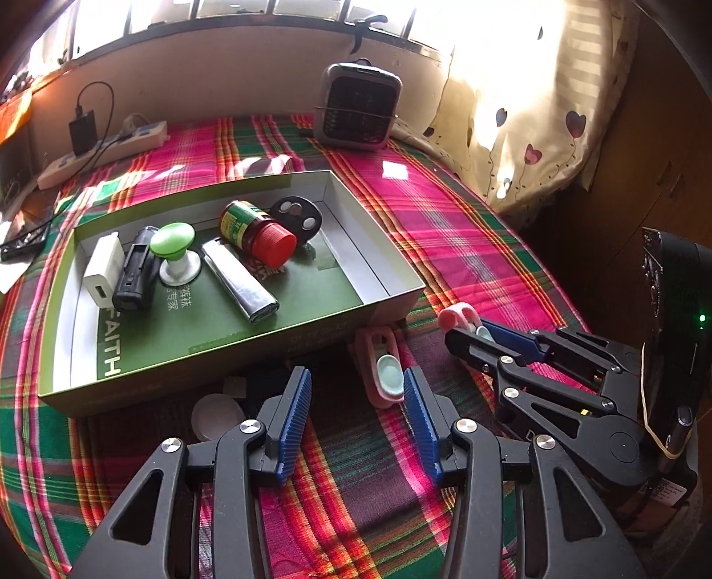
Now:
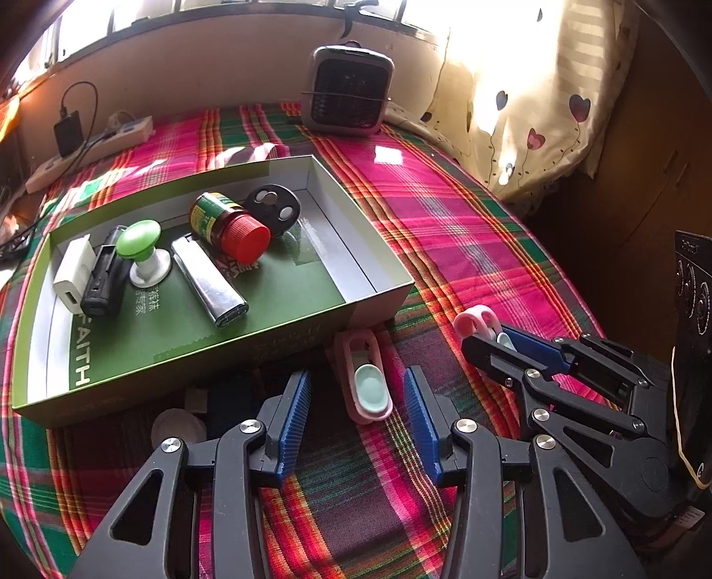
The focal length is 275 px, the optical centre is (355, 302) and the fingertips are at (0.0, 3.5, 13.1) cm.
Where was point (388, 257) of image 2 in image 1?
[402, 264]
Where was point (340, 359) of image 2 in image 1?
[361, 351]
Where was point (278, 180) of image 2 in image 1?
[300, 192]
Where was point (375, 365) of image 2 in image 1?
[393, 356]
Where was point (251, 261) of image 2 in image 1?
[278, 265]
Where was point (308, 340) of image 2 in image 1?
[336, 335]
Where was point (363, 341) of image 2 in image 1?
[381, 336]
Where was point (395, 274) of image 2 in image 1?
[408, 280]
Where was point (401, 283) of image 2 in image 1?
[413, 287]
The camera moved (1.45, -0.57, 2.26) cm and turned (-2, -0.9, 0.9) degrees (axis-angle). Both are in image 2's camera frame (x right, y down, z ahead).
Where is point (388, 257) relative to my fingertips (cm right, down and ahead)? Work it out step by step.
In image 1: (402, 264)
Lens distortion: small
Corrected for the turn = (402, 264) rotated by (2, 0.9, -0.9) degrees = (406, 253)
Shift in x = 406 − 388 = 18 px
Pixels from centre = 406 − 355 = 51 px
Depth = (focal length × move right − pixels from centre × move ahead) ÷ shift = (275 × 1.45 − 51 × 2.26) ÷ 18 = (398.75 − 115.26) ÷ 18 = 283.49 ÷ 18 = 15.7 cm
Right of the camera = (x − centre x) × depth ÷ focal length = (388 − 355) × 15.7 ÷ 275 = 1.9 cm
Down from the camera = (y − centre y) × depth ÷ focal length = (257 − 302) × 15.7 ÷ 275 = -2.6 cm
Offset = (right, down, depth) − fingertips = (1.9, -2.6, 15.7) − (0.0, 3.5, 13.1) = (1.9, -6.1, 2.6) cm
Between the fingers? no
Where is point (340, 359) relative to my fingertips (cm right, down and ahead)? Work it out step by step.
In image 1: (361, 351)
Lens distortion: small
Corrected for the turn = (361, 351) rotated by (2, 0.9, -0.9) degrees = (366, 341)
Shift in x = 366 − 340 = 26 px
Pixels from centre = 366 − 355 = 11 px
Depth = (focal length × move right − pixels from centre × move ahead) ÷ shift = (275 × 1.45 − 11 × 2.26) ÷ 26 = (398.75 − 24.86) ÷ 26 = 373.89 ÷ 26 = 14.4 cm
Right of the camera = (x − centre x) × depth ÷ focal length = (340 − 355) × 14.4 ÷ 275 = -0.8 cm
Down from the camera = (y − centre y) × depth ÷ focal length = (359 − 302) × 14.4 ÷ 275 = 3.0 cm
Offset = (right, down, depth) − fingertips = (-0.8, 3.0, 14.4) − (0.0, 3.5, 13.1) = (-0.8, -0.5, 1.3) cm
Between the fingers? maybe
